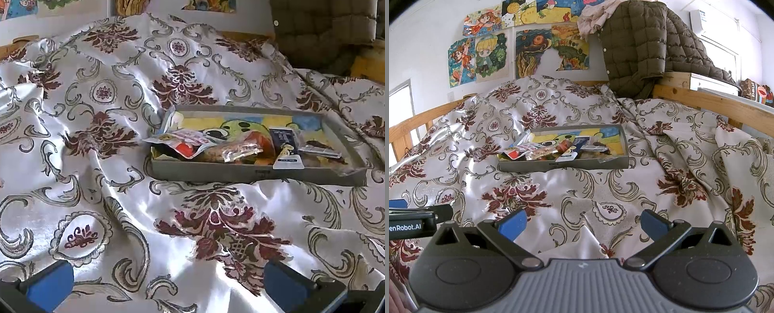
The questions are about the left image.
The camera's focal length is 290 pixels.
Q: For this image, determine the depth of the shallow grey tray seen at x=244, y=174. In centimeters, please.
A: 42.9 centimetres, roughly.
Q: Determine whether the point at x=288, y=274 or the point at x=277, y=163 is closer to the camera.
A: I'd say the point at x=288, y=274.
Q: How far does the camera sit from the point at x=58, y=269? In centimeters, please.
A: I'd estimate 10.8 centimetres.
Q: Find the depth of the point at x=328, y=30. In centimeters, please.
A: It's roughly 81.5 centimetres from the lens.
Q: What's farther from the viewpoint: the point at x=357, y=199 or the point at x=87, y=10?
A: That's the point at x=87, y=10.
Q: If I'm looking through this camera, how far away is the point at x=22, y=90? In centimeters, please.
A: Around 54.0 centimetres.
